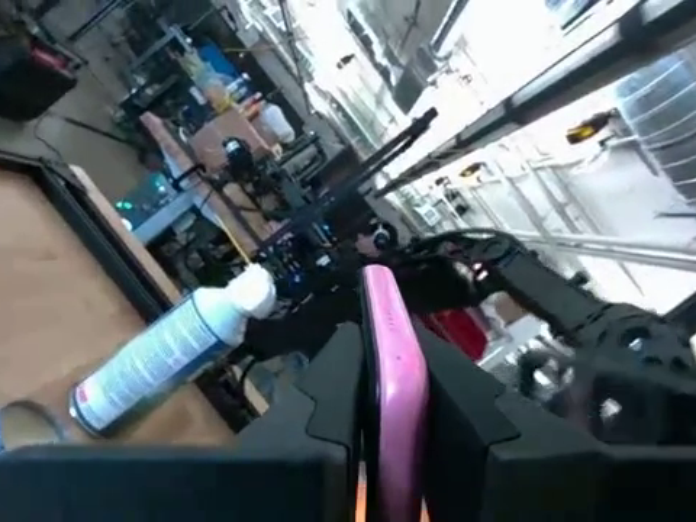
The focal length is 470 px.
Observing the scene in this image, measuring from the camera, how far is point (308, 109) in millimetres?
4914

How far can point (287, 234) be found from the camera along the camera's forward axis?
237.7 cm

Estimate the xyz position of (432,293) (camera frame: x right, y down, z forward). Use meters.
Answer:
(0.094, 0.036, 0.524)

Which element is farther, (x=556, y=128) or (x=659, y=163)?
(x=556, y=128)

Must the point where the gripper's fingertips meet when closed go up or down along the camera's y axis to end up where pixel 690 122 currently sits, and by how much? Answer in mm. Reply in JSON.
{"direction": "up", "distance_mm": 673}

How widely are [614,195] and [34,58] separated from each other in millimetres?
3837

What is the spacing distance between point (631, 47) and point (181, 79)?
3640 millimetres

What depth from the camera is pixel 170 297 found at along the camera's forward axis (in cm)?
73.8

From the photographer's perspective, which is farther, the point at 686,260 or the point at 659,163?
the point at 686,260

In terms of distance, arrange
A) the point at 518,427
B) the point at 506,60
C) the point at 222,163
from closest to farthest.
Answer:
the point at 518,427 → the point at 222,163 → the point at 506,60

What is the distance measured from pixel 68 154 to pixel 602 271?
13.309ft

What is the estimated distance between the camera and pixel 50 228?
0.590 meters

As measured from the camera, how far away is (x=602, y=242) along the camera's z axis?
3.796 m

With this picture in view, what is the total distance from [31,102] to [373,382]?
10.142 feet

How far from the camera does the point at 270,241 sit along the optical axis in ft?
7.308

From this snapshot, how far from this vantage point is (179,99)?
420.2 cm

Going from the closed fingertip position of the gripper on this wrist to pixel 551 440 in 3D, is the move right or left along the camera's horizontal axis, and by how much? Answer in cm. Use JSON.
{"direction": "right", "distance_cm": 1.9}

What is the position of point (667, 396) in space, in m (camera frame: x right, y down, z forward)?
(0.183, 0.078, 0.270)

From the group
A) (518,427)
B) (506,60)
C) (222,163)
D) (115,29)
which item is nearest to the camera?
(518,427)

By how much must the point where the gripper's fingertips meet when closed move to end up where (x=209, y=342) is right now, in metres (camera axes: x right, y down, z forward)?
(-0.131, 0.054, 0.308)

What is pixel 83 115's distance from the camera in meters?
3.352

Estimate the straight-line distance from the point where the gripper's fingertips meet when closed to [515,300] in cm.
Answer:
34.9

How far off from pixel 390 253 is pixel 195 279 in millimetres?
2738

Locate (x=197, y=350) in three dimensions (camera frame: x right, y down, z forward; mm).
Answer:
(-135, 80, 417)

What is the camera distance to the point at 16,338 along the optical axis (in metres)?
0.416

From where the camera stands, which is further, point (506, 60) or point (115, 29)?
point (115, 29)

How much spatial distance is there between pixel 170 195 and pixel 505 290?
2000 millimetres
